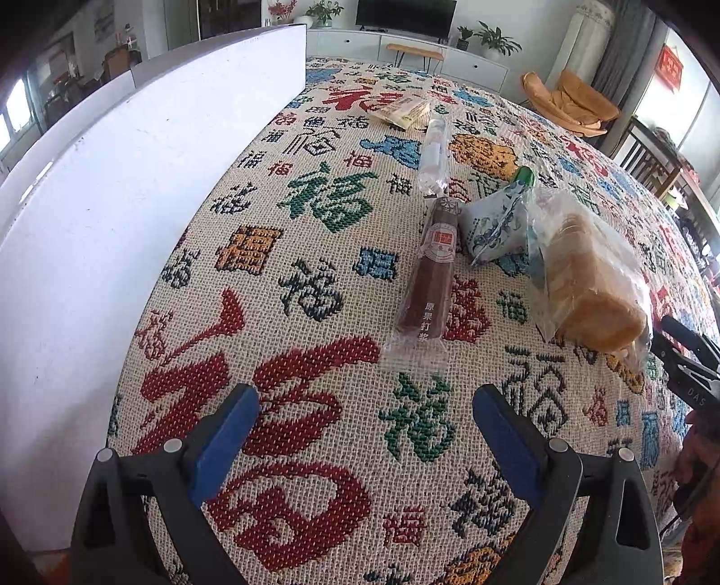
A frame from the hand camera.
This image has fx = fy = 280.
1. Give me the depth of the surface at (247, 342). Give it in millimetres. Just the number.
121
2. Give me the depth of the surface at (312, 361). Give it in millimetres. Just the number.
122
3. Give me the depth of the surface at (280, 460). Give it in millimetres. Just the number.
100
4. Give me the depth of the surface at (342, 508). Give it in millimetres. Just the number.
93
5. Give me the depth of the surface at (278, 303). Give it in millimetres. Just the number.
133
